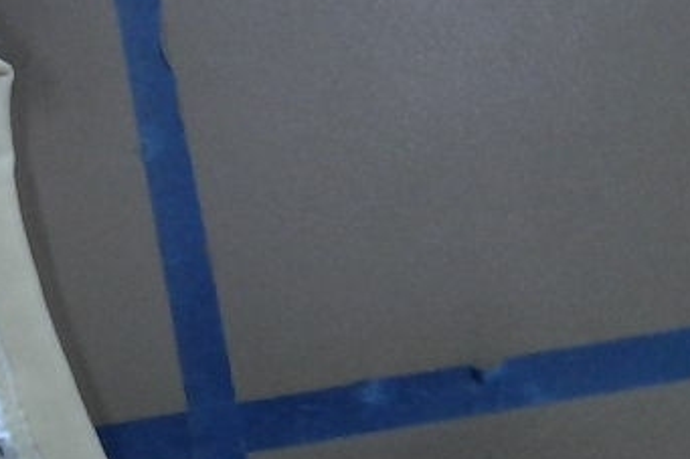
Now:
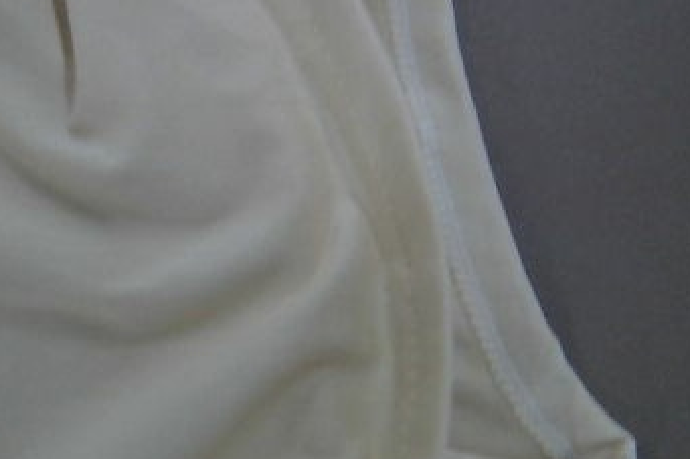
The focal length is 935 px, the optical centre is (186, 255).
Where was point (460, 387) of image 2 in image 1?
out of view
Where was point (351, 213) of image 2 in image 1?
out of view
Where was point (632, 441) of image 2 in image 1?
out of view
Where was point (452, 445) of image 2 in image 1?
out of view
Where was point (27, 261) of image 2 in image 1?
out of view
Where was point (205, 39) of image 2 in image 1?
out of view
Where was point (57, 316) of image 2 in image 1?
out of view
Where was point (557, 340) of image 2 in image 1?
out of view
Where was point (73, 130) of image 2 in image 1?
out of view
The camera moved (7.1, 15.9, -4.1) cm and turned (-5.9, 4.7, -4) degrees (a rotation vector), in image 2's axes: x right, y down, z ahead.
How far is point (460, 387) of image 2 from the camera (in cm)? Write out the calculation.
In image 1: out of view, so can't triangulate
Estimated depth ~ 20.9 cm
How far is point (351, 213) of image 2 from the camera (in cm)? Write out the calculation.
In image 1: out of view, so can't triangulate
Estimated depth ~ 20.9 cm
